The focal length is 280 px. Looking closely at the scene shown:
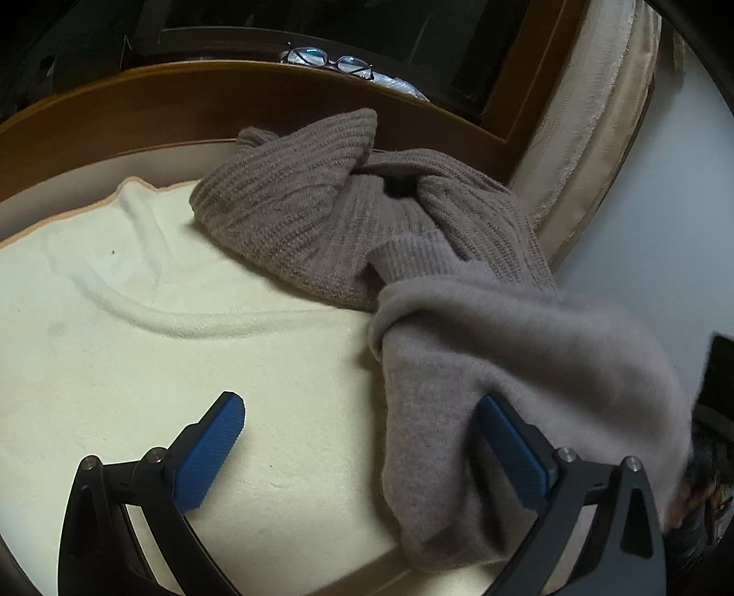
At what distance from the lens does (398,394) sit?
4.67 inches

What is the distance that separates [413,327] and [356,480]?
0.258ft

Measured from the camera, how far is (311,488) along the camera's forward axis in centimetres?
10.9

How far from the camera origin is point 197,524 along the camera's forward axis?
0.260ft

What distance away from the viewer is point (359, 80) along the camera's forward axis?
0.271m

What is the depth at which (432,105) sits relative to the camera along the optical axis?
0.335 metres

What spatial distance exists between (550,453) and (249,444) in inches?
4.92

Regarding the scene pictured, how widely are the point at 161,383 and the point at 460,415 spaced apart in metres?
0.161

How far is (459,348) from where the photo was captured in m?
0.122

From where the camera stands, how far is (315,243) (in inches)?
7.83

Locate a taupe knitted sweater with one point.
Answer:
(459, 321)

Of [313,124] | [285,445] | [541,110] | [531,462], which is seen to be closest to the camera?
[531,462]

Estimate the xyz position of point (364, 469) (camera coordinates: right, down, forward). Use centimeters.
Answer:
(0.1, 7.7, 12.2)

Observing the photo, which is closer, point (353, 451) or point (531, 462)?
point (531, 462)

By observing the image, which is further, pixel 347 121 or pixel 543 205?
pixel 543 205

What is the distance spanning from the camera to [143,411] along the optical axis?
0.389 ft

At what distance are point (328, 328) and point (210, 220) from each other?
0.137m

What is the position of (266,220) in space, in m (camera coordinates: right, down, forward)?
(-0.070, -0.066, 0.191)
